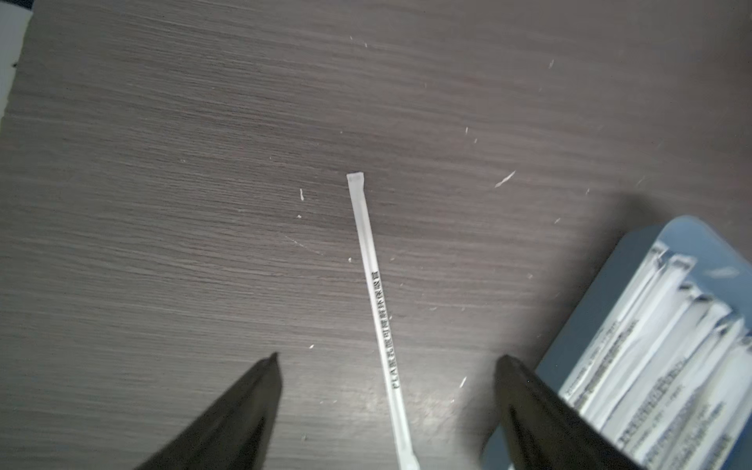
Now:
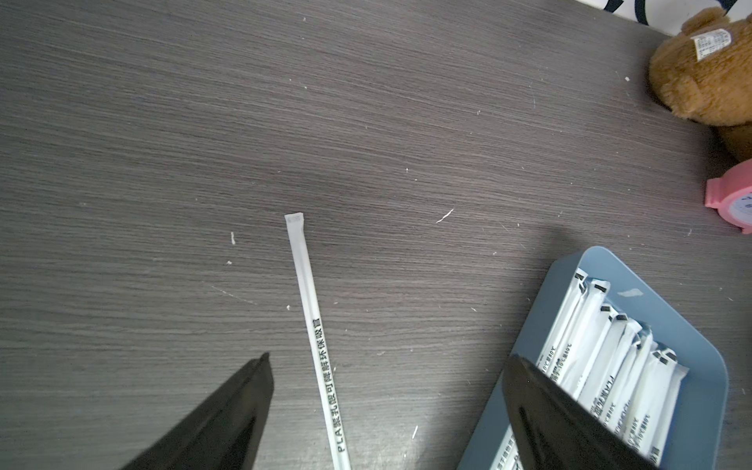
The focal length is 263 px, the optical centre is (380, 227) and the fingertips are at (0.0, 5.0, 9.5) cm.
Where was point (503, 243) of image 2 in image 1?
[568, 210]
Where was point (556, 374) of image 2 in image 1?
[618, 346]
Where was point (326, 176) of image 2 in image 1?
[385, 136]
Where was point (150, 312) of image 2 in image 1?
[238, 254]
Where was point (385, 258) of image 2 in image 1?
[441, 219]
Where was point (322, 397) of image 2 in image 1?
[379, 341]
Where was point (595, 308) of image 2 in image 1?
[673, 285]
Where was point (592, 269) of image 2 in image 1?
[675, 242]
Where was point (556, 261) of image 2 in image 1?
[629, 232]
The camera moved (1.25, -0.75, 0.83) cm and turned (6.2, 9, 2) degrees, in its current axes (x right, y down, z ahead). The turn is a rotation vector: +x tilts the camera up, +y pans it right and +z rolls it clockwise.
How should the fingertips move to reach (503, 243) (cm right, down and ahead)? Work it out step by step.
Same point in image 1: (568, 210)
Lens distortion: small, but non-square pixels can throw off triangulation
Depth by eye ≈ 26.4 cm
Right of the camera ≈ 12.2 cm
Down from the camera ≈ 1.4 cm
From the fingertips = (right, down, depth) - fingertips = (12.2, 1.4, 26.4) - (0.0, 5.0, 9.5) = (12.2, -3.6, 16.9) cm
Between the fingers? no
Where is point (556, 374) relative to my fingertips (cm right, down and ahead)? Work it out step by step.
Same point in image 1: (618, 346)
Lens distortion: small, but non-square pixels can throw off triangulation
Depth by eye ≈ 23.2 cm
Right of the camera ≈ 15.5 cm
Down from the camera ≈ 12.1 cm
From the fingertips = (right, down, depth) - fingertips = (15.5, 12.1, 23.2) - (0.0, 5.0, 9.5) = (15.5, 7.1, 13.7) cm
Between the fingers? no
